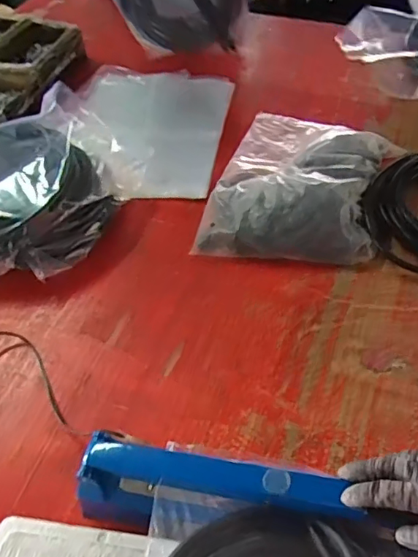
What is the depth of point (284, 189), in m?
0.838
